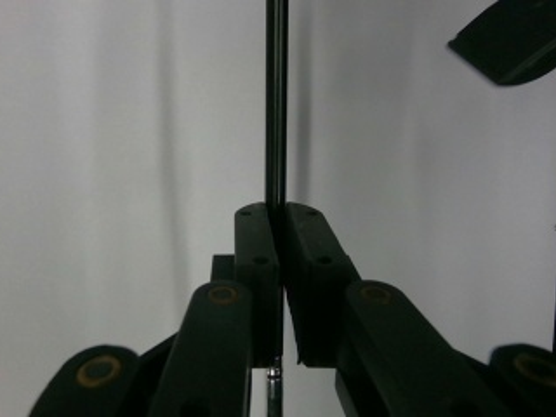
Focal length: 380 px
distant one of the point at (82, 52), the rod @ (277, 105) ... the point at (82, 52)
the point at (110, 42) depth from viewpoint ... 16.0 cm
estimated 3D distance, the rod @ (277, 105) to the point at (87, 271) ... 12.7 cm
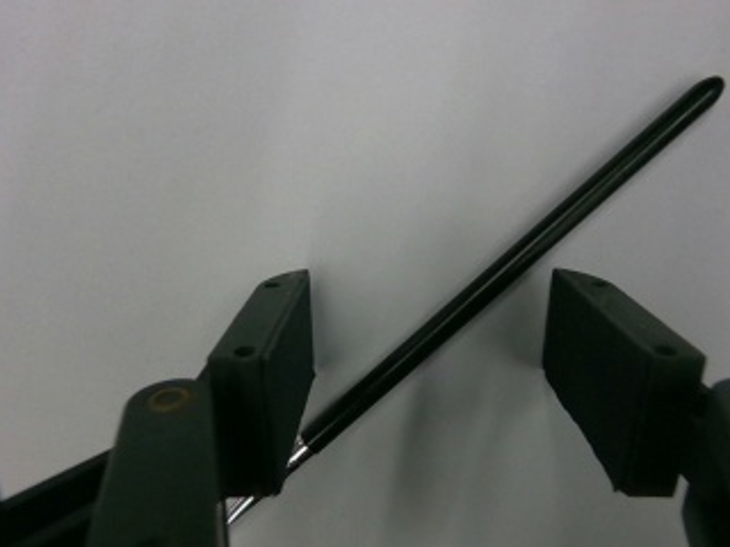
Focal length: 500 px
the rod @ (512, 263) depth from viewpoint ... 10.8 cm
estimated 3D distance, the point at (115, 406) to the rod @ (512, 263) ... 9.9 cm
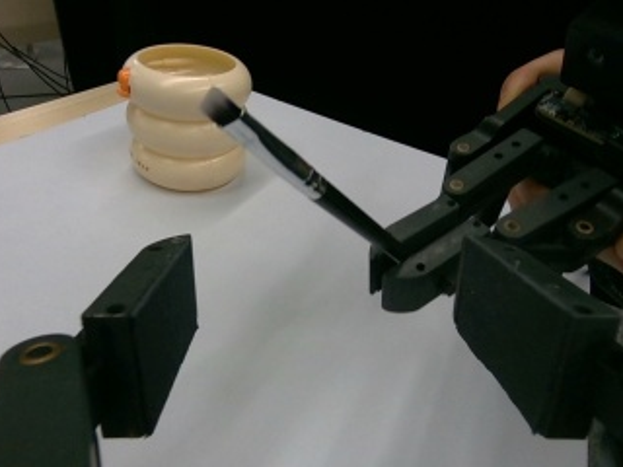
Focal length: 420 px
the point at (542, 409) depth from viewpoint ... 7.3 cm
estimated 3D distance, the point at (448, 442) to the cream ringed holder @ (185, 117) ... 27.7 cm
